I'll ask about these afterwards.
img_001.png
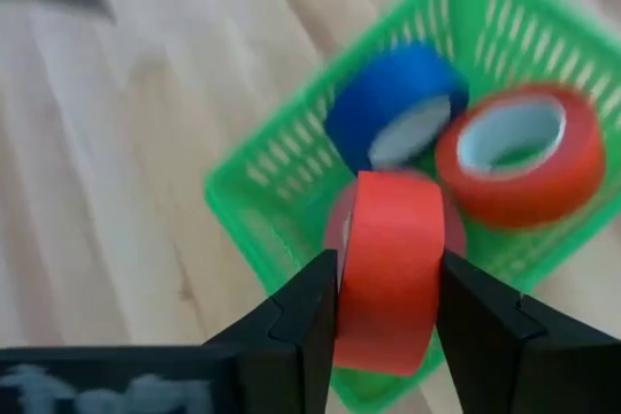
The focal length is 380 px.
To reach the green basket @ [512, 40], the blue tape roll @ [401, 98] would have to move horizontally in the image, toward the right.
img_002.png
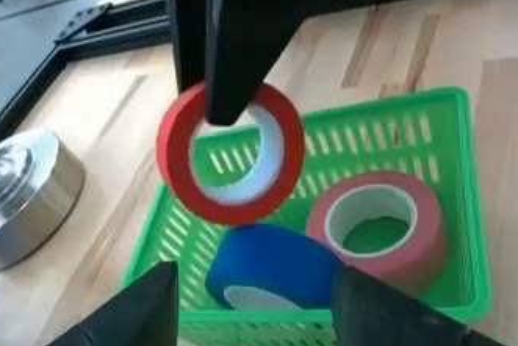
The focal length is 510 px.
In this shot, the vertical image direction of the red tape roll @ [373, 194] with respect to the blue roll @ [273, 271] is up.
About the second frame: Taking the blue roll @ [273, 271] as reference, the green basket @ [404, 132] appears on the right side in the photo.
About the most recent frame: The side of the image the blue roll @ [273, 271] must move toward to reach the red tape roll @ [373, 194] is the right.
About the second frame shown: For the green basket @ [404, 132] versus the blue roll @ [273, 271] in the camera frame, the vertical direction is up.
